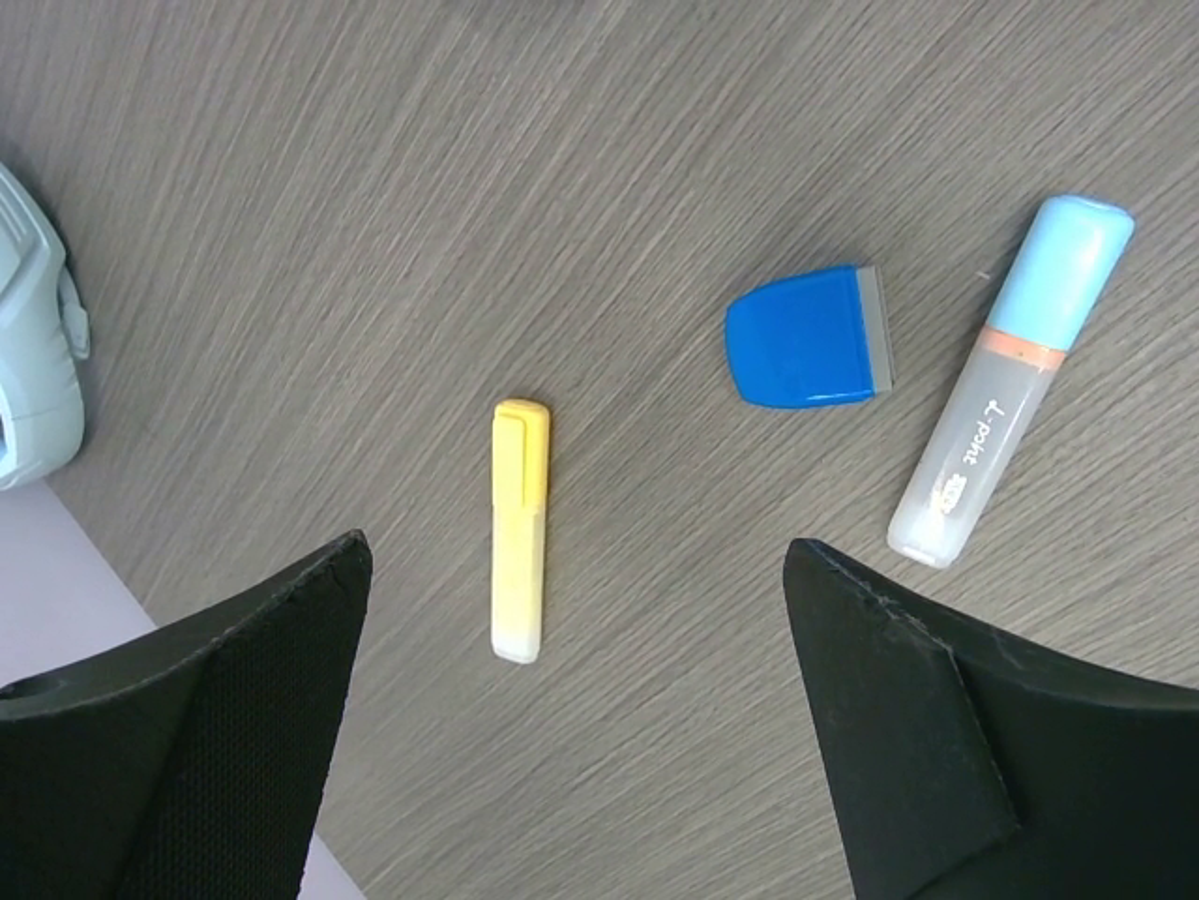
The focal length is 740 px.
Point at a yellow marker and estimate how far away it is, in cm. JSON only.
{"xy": [521, 420], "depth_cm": 29.4}
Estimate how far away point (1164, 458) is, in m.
0.218
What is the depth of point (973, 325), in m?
0.231
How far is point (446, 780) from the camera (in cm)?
38.7
